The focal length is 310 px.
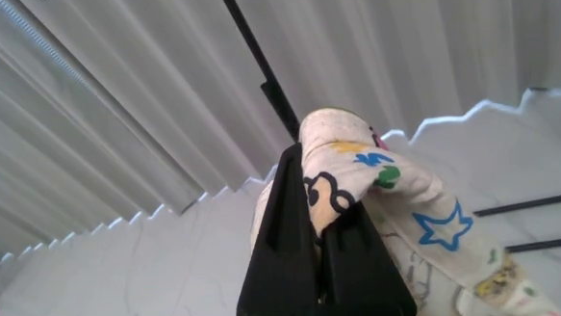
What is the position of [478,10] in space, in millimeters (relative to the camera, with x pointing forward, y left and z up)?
(1097, -697, 519)

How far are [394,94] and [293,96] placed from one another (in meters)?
0.429

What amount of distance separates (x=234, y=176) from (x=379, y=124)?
0.808 meters

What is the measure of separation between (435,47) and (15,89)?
184.6 cm

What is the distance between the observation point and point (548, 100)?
1.223m

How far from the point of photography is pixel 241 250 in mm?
1439

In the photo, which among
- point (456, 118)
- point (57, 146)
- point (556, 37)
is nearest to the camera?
point (556, 37)

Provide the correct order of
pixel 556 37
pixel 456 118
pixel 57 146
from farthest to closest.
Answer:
1. pixel 57 146
2. pixel 456 118
3. pixel 556 37

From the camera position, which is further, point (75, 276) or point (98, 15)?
point (75, 276)

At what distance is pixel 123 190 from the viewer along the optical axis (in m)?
1.875

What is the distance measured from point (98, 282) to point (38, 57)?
123.9 cm

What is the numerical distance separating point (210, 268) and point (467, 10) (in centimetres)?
147.8

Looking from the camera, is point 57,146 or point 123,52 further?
point 57,146

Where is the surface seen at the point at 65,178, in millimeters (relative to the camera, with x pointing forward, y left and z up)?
(1839, 1274, -124)

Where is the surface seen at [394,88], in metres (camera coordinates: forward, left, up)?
(1.319, -0.478, 0.293)

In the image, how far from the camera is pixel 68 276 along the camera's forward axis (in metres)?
1.975

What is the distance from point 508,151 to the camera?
115.0 centimetres

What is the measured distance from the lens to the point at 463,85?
4.213ft

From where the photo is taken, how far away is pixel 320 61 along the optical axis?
1.300 meters

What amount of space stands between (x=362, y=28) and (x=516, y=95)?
679 mm

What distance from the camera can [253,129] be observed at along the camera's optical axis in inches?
61.81

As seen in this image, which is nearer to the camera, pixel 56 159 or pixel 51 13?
pixel 51 13

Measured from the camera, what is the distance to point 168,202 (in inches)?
71.42
